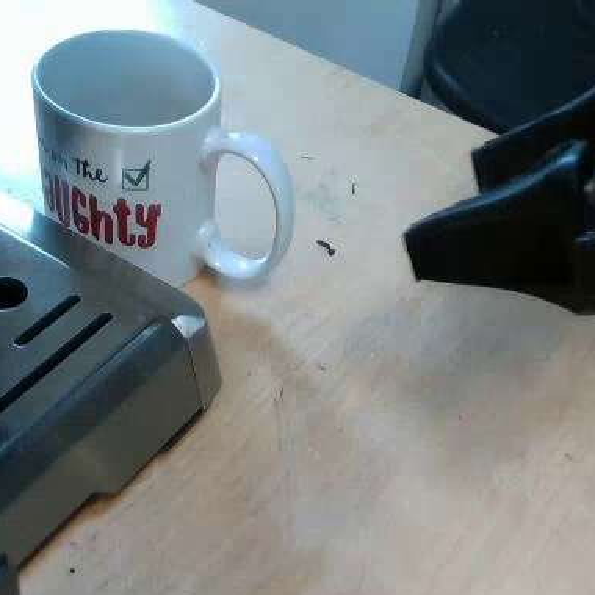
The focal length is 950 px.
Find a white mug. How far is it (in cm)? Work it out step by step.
Position in the image: (127, 149)
Edge pixels: (39, 160), (277, 155)
Size in the image = √((277 − 39)² + (160 − 155)²) = 238 px
True size ≈ 10.4 cm
Distance = focal length × true size / size in the image = 950 × 10.4 / 238 = 41.5 cm
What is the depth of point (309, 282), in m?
0.48
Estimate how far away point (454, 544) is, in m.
0.38
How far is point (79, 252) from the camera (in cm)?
39.1
